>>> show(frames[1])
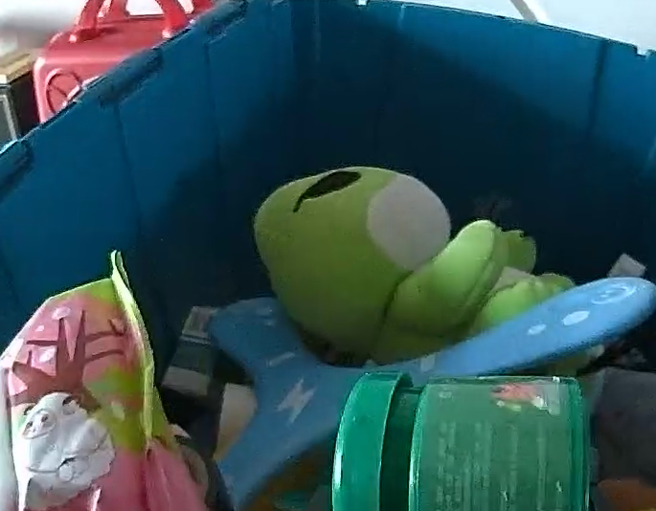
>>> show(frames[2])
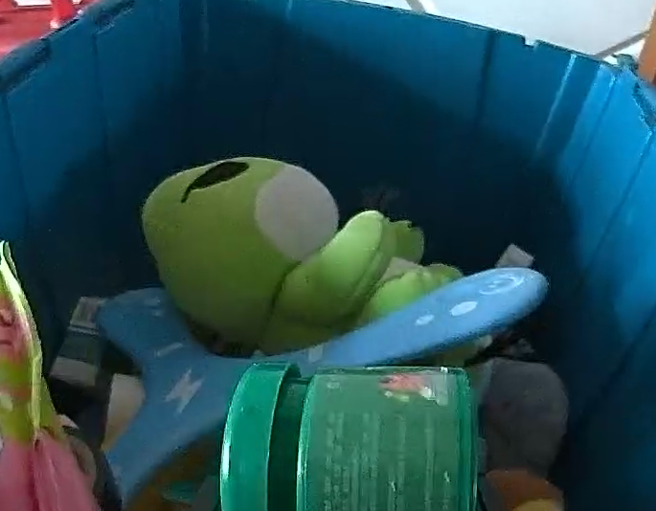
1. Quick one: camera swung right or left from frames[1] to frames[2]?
Right
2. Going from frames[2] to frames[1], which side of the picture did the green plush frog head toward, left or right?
Right
